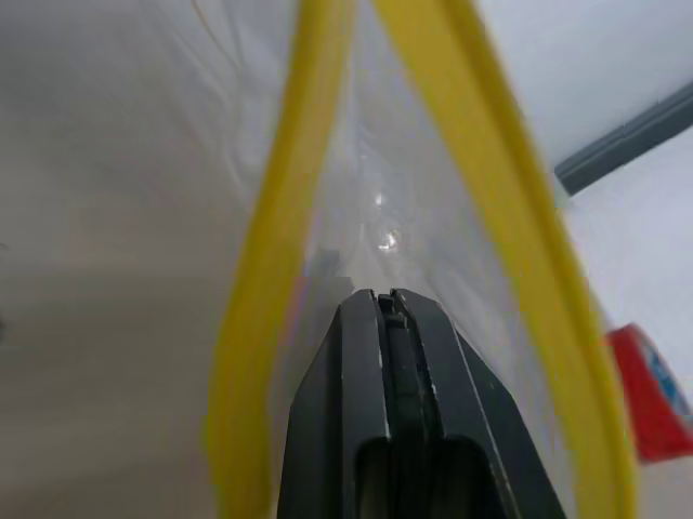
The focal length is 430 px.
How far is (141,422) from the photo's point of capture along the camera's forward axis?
0.08 meters

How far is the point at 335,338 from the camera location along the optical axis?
0.07 meters

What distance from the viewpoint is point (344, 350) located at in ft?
0.22

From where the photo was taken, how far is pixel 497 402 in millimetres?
62

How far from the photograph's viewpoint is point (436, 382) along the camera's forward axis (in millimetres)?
62

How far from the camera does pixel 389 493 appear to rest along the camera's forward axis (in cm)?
5.7

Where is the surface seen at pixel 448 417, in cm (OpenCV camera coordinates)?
(1.5, 2.1, 5.7)

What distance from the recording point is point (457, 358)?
66 mm

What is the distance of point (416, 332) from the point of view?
0.231 ft

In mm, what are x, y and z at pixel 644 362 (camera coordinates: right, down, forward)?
(216, 73, 298)

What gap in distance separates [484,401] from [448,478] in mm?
12

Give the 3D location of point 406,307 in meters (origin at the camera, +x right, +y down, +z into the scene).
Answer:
(0.012, 0.009, 0.078)

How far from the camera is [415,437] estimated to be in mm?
59
